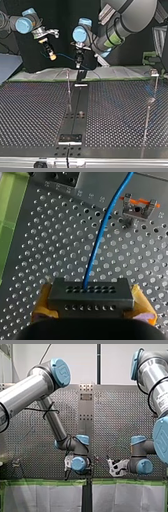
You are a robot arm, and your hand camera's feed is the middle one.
Operator: how far away is the surface at column 40, row 192 from the camera in this shot
[cm] Tell me briefly.
Robot: Roughly 41.4 cm.
Operator: Does the gap between the lens and the surface at column 34, row 271 exceed 20 cm? Reply YES or NO.
Robot: YES
Operator: Let me know whether the surface at column 161, row 258 is farther from the camera than 50 cm. Reply YES or NO.
Robot: NO
